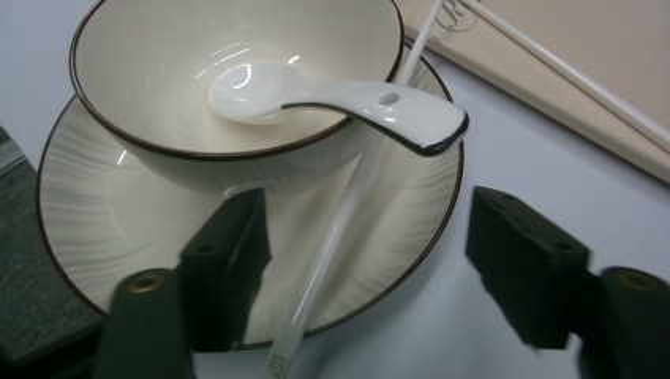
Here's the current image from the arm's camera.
**Question:** What distance separates the plate near (86, 213) from the camera? Tell me briefly.
**Answer:** Measured from the camera, the plate near (86, 213) is 147 mm away.

**Question:** What distance separates the surface at (144, 52) from the camera? Tell me briefly.
**Answer:** Measured from the camera, the surface at (144, 52) is 139 mm away.

**Question:** What distance separates the bowl near (160, 65) from the camera? Tell me briefly.
**Answer:** Measured from the camera, the bowl near (160, 65) is 145 mm away.

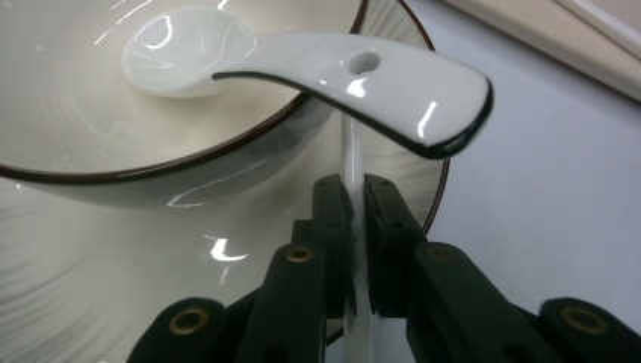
**Question:** What distance separates the surface at (150, 224) from the camera? Tell me briefly.
**Answer:** Measured from the camera, the surface at (150, 224) is 124 mm away.

**Question:** What distance separates the surface at (108, 244) from the camera? Tell me briefly.
**Answer:** Measured from the camera, the surface at (108, 244) is 121 mm away.

**Question:** What distance separates the surface at (582, 265) from the camera? Tell me briefly.
**Answer:** Measured from the camera, the surface at (582, 265) is 127 mm away.

